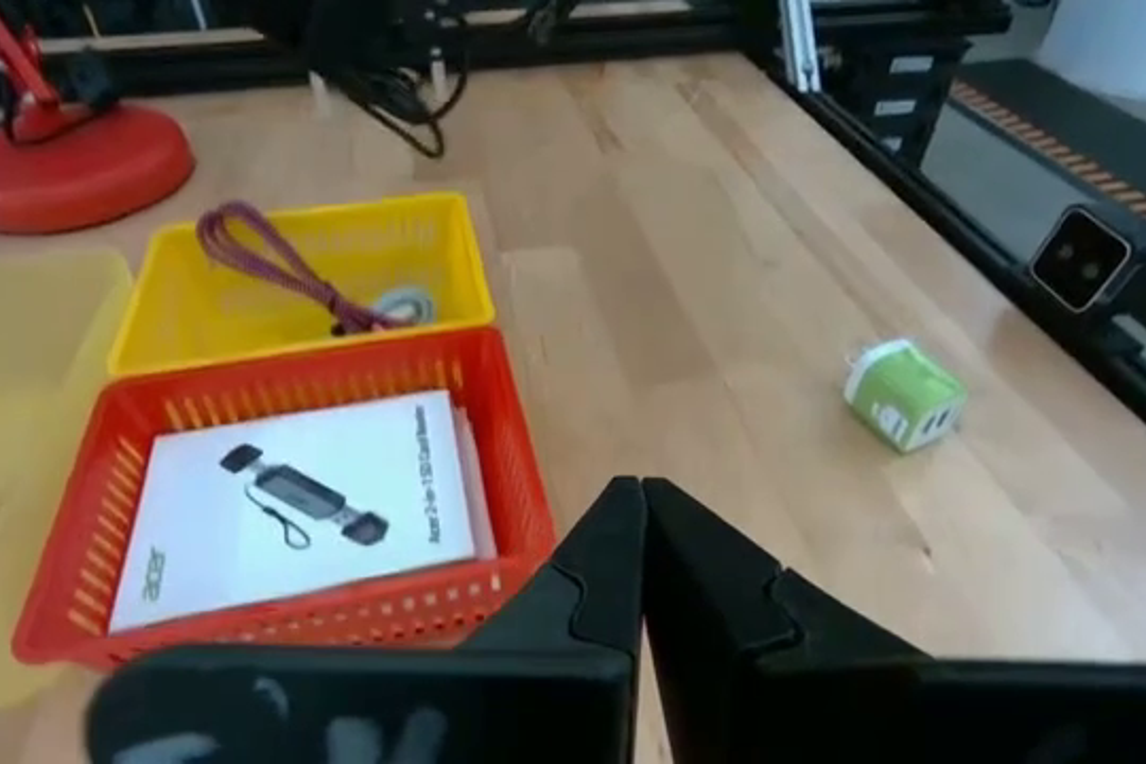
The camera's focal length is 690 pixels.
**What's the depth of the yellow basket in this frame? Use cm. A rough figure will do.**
36

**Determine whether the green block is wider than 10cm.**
nope

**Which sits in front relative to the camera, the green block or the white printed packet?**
white printed packet

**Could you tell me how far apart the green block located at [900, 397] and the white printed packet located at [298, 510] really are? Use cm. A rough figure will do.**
25

